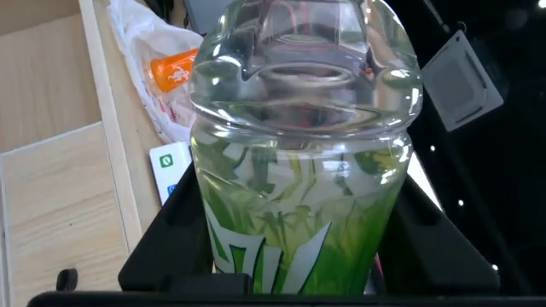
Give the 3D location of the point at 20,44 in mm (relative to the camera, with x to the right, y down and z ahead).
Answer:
(-913, -382, 999)

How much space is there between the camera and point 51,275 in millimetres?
294

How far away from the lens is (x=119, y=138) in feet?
1.141

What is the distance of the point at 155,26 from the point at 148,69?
88 mm

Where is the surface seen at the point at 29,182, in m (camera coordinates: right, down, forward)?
(-0.287, 0.037, 0.325)

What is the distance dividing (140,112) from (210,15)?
0.573 m

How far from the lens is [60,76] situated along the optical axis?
0.960 meters

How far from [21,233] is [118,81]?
221mm

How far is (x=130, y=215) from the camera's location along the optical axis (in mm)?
317

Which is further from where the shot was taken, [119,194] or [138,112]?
[138,112]

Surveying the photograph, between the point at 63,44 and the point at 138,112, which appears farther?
the point at 63,44

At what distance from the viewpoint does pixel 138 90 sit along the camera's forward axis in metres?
0.446

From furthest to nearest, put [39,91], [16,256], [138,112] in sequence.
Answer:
[39,91] → [138,112] → [16,256]

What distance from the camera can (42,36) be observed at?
1.015 meters

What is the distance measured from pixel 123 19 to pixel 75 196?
31.0 centimetres

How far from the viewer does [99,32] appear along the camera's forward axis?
0.393m

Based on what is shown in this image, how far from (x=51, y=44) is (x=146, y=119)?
0.856 m

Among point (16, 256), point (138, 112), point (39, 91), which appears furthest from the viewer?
point (39, 91)

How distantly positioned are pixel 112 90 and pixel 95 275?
8.84 inches

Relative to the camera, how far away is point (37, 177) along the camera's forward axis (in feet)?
1.074

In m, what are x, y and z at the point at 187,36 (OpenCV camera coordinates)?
(-0.203, -0.268, 0.651)

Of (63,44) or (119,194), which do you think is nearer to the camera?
(119,194)

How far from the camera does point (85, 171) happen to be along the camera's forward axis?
33.0 cm
